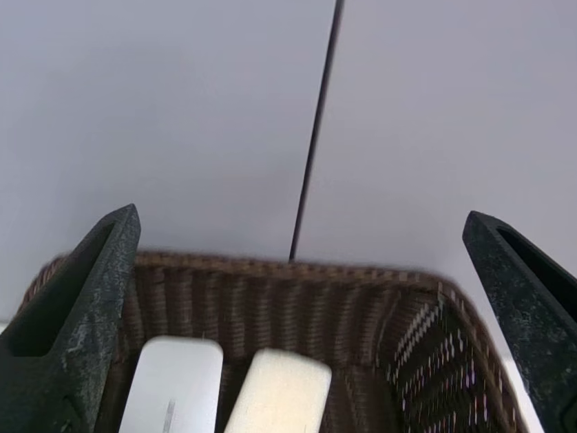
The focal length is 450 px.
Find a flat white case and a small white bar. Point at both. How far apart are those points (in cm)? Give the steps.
Flat white case: pixel (171, 405), depth ≈ 29.9 cm
Small white bar: pixel (277, 412), depth ≈ 30.6 cm
Difference across the image ≈ 7.3 cm
Depth difference = 30.6 − 29.9 = 0.7 cm
Distance = √(difference across the image² + depth difference²) = √(7.3² + 0.7²) = 7.3 cm
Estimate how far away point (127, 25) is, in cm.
21.5
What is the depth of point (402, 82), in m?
0.232
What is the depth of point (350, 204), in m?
0.288
